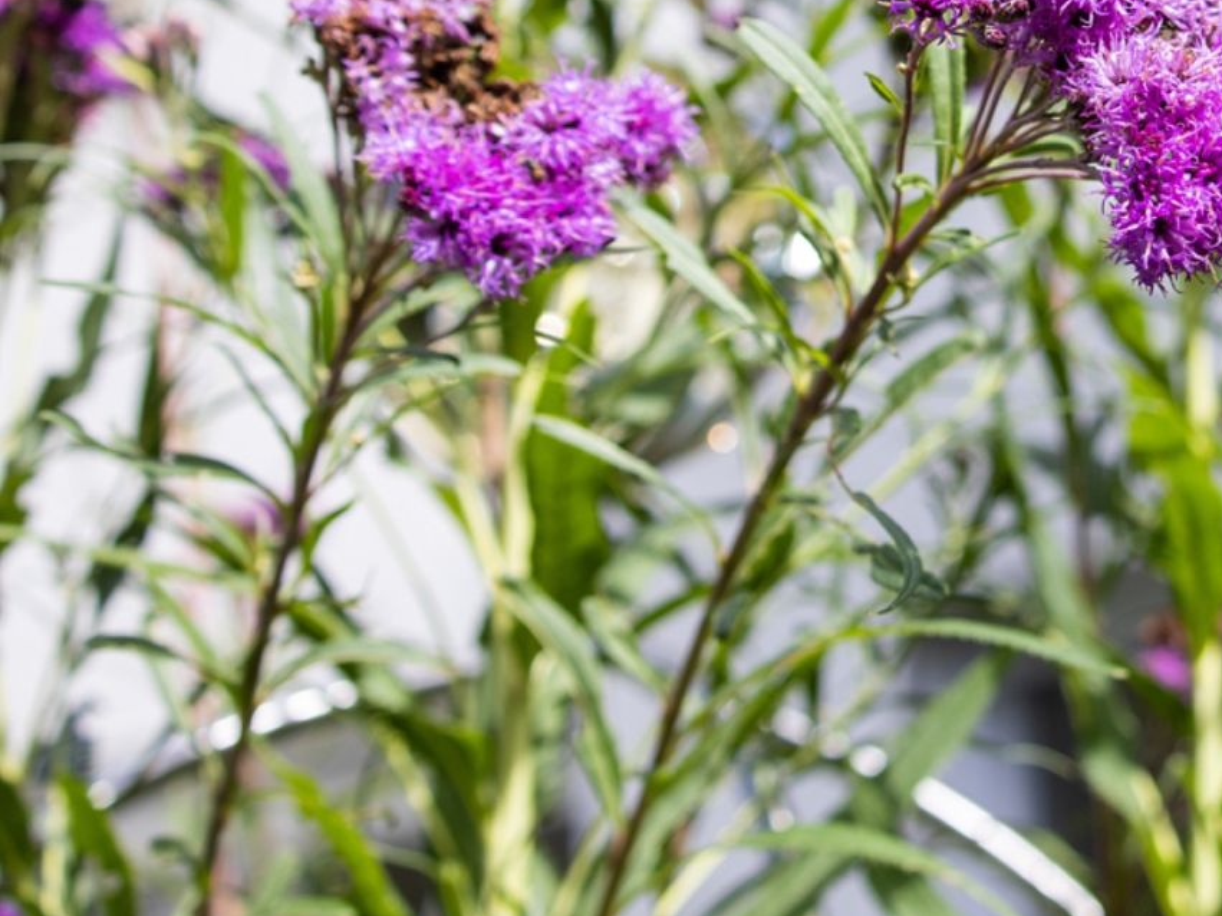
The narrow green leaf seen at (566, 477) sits 57.3 centimeters from the camera.
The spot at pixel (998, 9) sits 41.2 centimeters from the camera.
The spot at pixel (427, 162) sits 44.0 centimeters from the camera.
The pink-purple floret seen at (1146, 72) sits 40.7 centimeters from the camera.
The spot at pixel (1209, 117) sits 40.5 centimeters from the camera.
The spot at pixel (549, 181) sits 44.5 centimeters from the camera.
